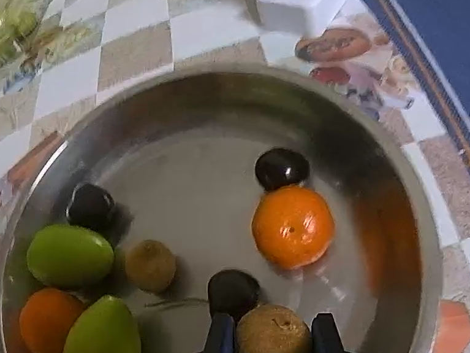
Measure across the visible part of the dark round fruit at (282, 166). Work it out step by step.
True size ≈ 2.7 cm
Edge pixels: (255, 173), (307, 160)
Size in pixels = √((307 - 255)² + (173 - 160)²) = 54 px
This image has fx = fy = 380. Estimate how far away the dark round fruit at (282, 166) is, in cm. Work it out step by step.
Distance = focal length × true size / size in pixels = 380 × 2.7 / 54 = 19.0 cm
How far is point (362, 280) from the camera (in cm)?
17.4
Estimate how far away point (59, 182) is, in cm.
20.8
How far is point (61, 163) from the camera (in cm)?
20.6
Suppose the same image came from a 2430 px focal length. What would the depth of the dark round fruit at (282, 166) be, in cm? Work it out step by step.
Distance = focal length × true size / size in pixels = 2430 × 2.7 / 54 = 121.5 cm
